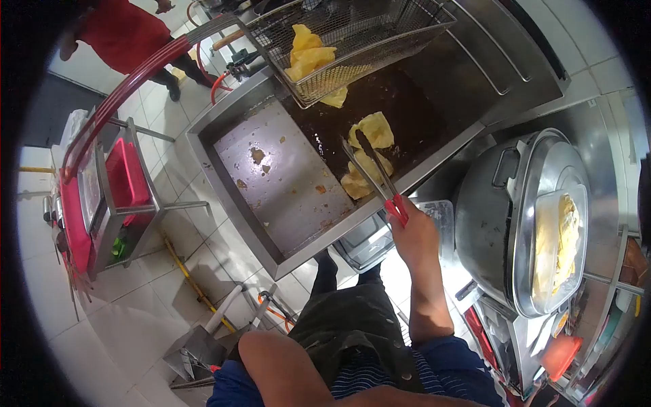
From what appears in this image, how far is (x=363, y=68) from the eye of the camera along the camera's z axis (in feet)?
1.118

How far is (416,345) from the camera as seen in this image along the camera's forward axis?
0.983 ft

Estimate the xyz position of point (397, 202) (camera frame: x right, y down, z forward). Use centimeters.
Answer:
(10.9, -0.7, 36.8)

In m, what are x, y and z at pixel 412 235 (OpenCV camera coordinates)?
(0.111, 0.044, 0.292)

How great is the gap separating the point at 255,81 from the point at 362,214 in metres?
0.367

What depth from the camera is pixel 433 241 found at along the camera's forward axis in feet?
0.941

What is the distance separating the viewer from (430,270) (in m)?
0.276

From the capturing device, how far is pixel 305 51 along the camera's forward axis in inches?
10.63

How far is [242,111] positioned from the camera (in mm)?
430

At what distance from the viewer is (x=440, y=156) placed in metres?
0.398

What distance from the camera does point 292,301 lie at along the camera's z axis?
135.7cm

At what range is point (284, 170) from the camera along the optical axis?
0.462m

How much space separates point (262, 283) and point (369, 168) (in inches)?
47.67

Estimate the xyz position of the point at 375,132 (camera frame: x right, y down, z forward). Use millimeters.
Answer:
(101, -192, 518)
